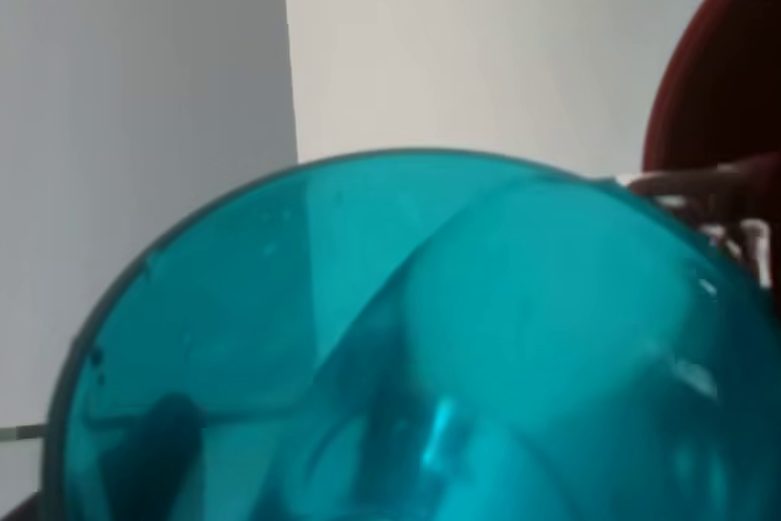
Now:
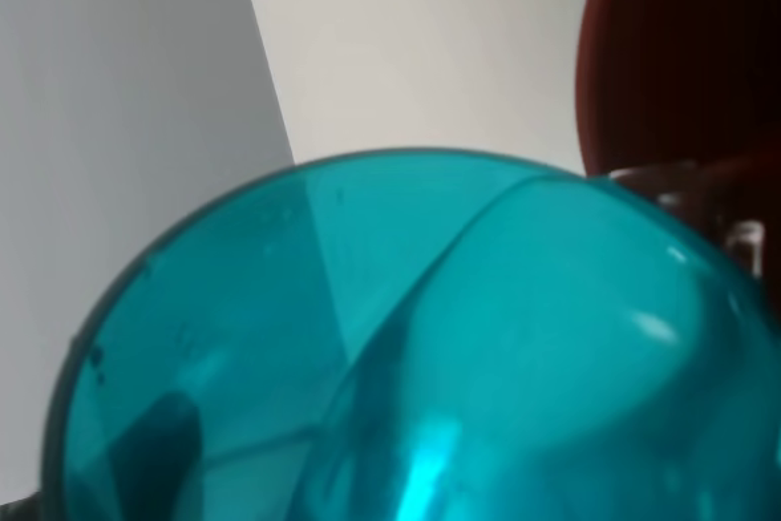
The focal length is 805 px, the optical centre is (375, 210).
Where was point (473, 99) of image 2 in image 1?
[495, 111]
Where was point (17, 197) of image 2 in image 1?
[0, 123]
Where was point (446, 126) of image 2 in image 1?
[462, 134]
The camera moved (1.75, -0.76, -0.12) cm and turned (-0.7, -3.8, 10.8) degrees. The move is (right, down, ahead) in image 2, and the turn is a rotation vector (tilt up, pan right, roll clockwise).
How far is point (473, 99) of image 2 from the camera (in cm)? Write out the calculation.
Same point in image 1: (495, 111)
Lens distortion: small
Corrected for the turn = (495, 111) rotated by (0.7, 3.8, -10.8) degrees = (528, 74)
Disparity in x = 528 - 473 = 55 px
Pixels from centre = 528 - 375 = 153 px
Depth = (focal length · move right - pixels from centre · move ahead) / disparity = (805 · 1.75 - 153 · (-0.12)) / 55 = (1408.75 - (-18.36)) / 55 = 1427.11 / 55 = 25.9 cm
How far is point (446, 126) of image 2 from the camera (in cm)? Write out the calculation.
Same point in image 1: (462, 134)
Lens distortion: small
Corrected for the turn = (462, 134) rotated by (0.7, 3.8, -10.8) degrees = (499, 103)
Disparity in x = 499 - 446 = 53 px
Pixels from centre = 499 - 375 = 124 px
Depth = (focal length · move right - pixels from centre · move ahead) / disparity = (805 · 1.75 - 124 · (-0.12)) / 53 = (1408.75 - (-14.88)) / 53 = 1423.63 / 53 = 26.9 cm
